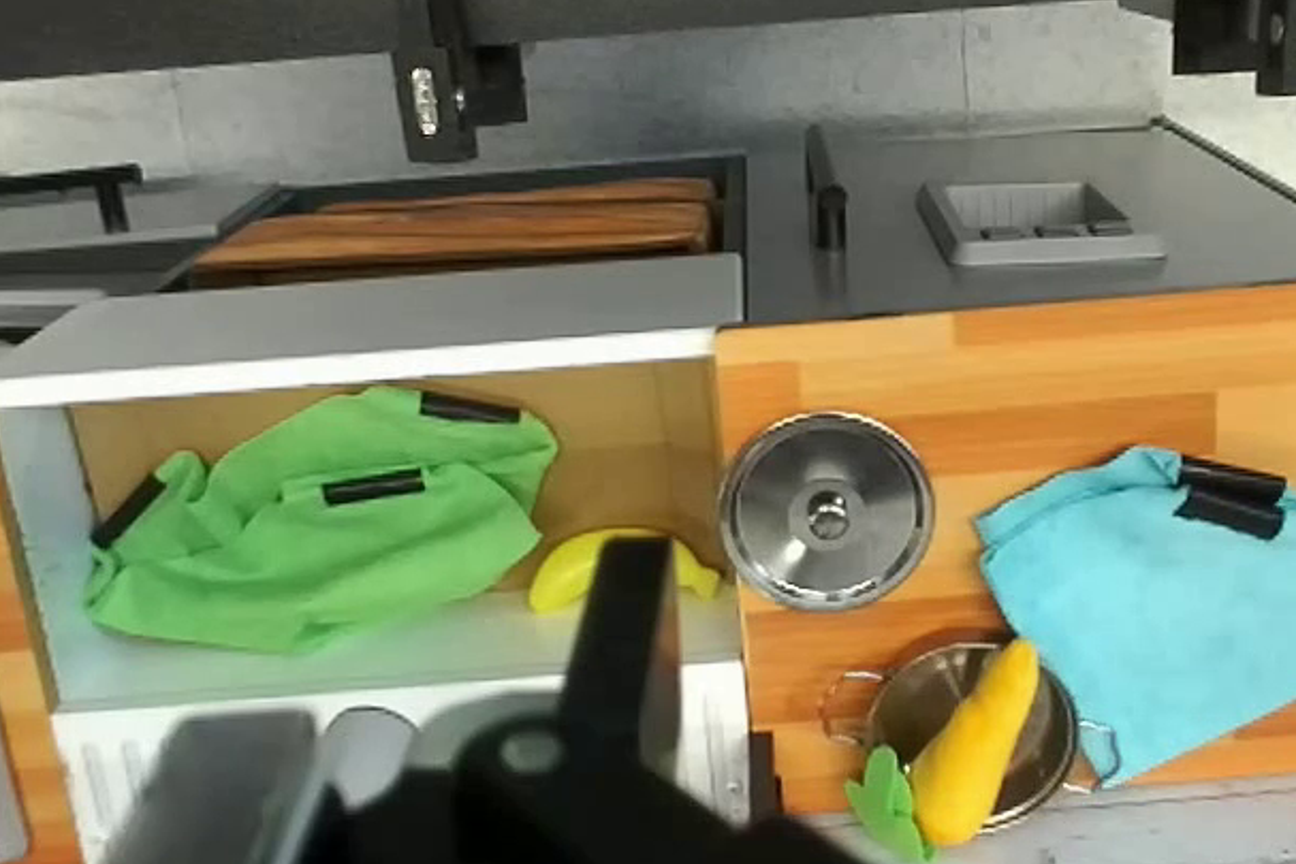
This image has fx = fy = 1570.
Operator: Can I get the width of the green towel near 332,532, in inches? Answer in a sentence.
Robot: The breadth of the green towel near 332,532 is about 4.6 inches.
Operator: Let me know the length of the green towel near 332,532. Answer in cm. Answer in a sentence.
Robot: The length of the green towel near 332,532 is about 25.3 centimetres.
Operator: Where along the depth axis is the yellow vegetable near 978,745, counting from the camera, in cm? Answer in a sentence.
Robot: The yellow vegetable near 978,745 is at a depth of 72.1 centimetres.
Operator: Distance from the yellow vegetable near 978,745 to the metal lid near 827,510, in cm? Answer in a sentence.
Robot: The vector from the metal lid near 827,510 to the yellow vegetable near 978,745 has a length of 12.9 centimetres.
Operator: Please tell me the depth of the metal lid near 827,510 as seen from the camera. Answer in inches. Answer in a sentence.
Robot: From where the picture was taken, the metal lid near 827,510 is about 29.0 inches away.
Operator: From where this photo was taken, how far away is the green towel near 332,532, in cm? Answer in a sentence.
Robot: From where the picture was taken, the green towel near 332,532 is about 80.7 centimetres away.
